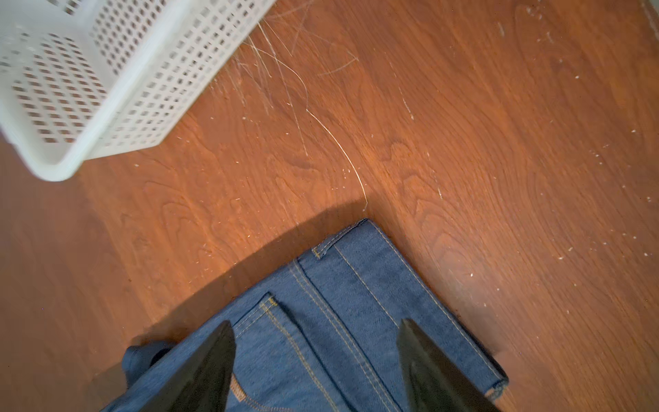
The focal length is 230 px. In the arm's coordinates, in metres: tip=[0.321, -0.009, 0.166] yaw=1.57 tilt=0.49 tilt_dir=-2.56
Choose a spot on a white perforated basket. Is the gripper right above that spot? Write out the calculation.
White perforated basket: pixel (149, 89)
Where the gripper would land: (351, 253)
Error right in the image ~ -0.169 m
Error up in the image ~ 0.135 m
Image right, in the arm's axes = (cos(yaw), sin(yaw)) = (cos(1.57), sin(1.57)) = (0.001, 1.000)
Image up, in the arm's axes = (-sin(yaw), cos(yaw)) = (-1.000, 0.001)
Move = error right * image right + error up * image up = -0.169 * (0.001, 1.000) + 0.135 * (-1.000, 0.001) = (-0.135, -0.169) m
New position = tip + move = (0.321, -0.009) + (-0.135, -0.169) = (0.186, -0.178) m
Length of the move = sqrt((-0.135)**2 + (-0.169)**2) = 0.216 m
Lined up (within 0.02 m)? 0.216 >= 0.02, so no
